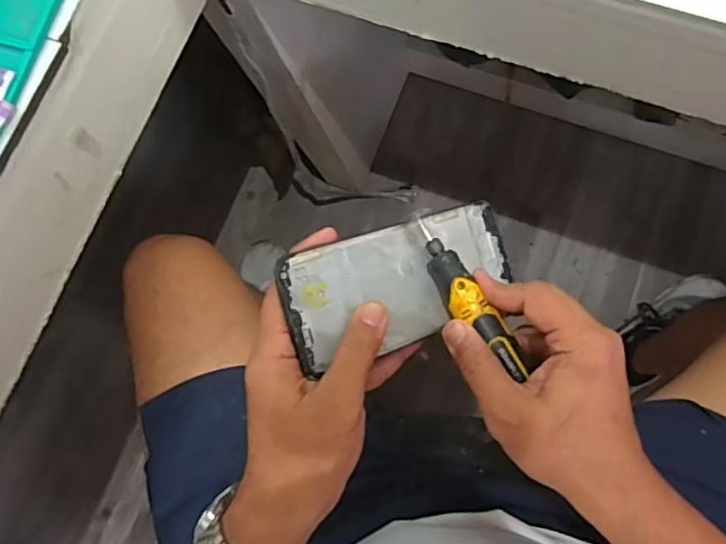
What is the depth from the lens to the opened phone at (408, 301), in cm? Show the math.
Opposite edges: (286, 322), (505, 256)
Real size across the view ≈ 14.8 cm
Size in pixels = √((505 − 286)² + (322 − 256)²) = 229 px
Focal length ≈ 590 px
Depth = focal length × real size / size in pixels = 590 × 14.8 / 229 = 38.1 cm
